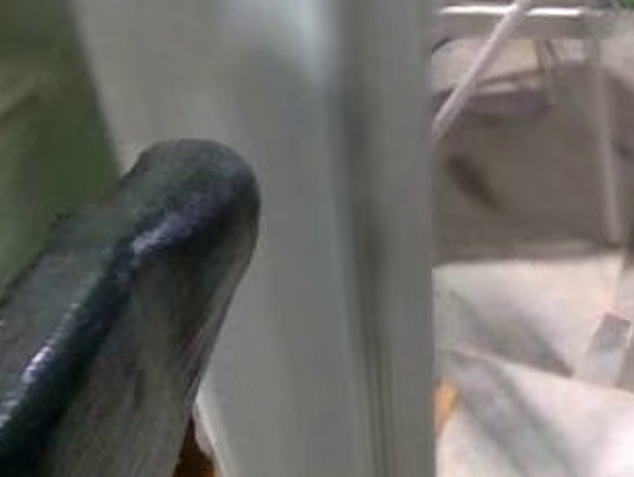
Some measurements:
(1) Find the distance between the point at (478,27) and the camera. I need it in mm. Leave out the unit.
Solution: 991
(2) Find the distance between the point at (558,29) and the camera. I need it in mm. Leave out the unit.
Solution: 1005
(3) Find the distance between the point at (118,277) and the camera. I need it in mm. Leave out the unit.
Solution: 73
(4) Find the distance between the point at (535,440) and the camera. I need it in mm. Leave out the unit.
Solution: 985
(5) Find the distance between the point at (509,319) and the camera. I need it in mm. Leave out the unit.
Solution: 1126
(6) Find the distance between the point at (529,358) and the camera. I need it in mm. Leave out the unit.
Solution: 1073
(7) How far does the point at (542,469) lie from the point of view of this shot? I need it in mm. Leave out the unit.
Solution: 958
(8) What distance is there between the point at (529,358) and the point at (542,469)? I need it in mm. Leave out the unit.
Solution: 160
